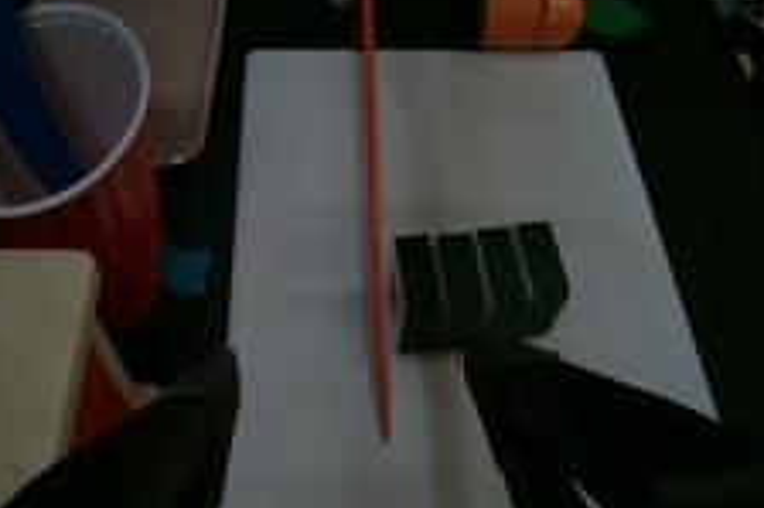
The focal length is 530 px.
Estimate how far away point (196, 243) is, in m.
0.340
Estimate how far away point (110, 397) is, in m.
0.249
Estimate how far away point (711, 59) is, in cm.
42.0
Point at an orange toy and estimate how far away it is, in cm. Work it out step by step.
Location: (523, 11)
Opposite edges: (482, 15), (584, 15)
Size in pixels = 584 - 482 = 102 px
Real size ≈ 8.2 cm
Depth = focal length * real size / size in pixels = 530 * 8.2 / 102 = 42.6 cm
